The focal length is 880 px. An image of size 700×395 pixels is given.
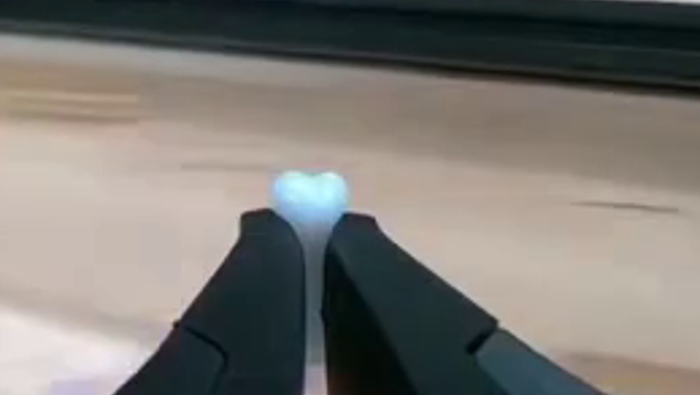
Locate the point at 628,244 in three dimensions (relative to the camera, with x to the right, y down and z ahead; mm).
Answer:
(71, 11, 239)

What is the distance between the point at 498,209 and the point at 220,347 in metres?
0.19

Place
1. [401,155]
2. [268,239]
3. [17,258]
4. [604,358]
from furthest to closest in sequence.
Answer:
[17,258], [401,155], [604,358], [268,239]

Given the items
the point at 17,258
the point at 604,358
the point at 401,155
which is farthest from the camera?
the point at 17,258

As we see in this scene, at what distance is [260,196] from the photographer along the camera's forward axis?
10.66 inches

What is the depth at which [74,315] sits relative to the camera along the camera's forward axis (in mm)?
283

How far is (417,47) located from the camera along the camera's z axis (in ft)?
0.84

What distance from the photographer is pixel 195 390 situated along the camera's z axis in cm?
6.4

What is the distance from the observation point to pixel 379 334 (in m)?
0.08

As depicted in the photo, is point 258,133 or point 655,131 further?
point 258,133

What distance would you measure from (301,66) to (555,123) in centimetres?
7.8

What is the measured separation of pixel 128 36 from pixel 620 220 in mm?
166

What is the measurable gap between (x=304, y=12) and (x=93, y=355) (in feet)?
0.42

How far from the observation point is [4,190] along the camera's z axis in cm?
29.9

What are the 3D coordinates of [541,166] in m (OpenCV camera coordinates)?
(0.051, -0.009, 0.248)

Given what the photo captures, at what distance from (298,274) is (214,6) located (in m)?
0.20

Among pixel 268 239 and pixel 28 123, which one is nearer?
pixel 268 239

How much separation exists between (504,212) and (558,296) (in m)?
0.03

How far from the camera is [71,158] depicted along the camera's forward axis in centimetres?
29.3

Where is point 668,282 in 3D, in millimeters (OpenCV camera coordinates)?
(79, 20, 235)

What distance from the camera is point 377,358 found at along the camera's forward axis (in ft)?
0.26

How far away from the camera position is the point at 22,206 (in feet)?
0.97

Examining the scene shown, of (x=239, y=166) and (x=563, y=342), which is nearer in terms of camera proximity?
(x=563, y=342)
